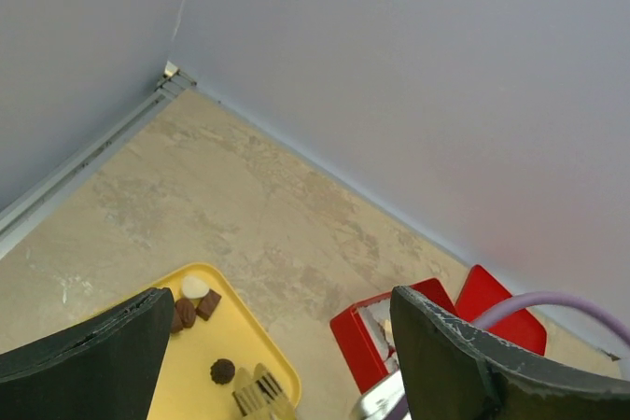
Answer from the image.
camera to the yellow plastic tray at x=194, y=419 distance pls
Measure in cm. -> 42.5 centimeters
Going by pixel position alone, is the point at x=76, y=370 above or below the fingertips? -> below
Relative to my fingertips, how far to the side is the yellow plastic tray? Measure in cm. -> left by 10.6 centimeters
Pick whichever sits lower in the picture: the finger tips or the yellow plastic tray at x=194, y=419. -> the yellow plastic tray at x=194, y=419
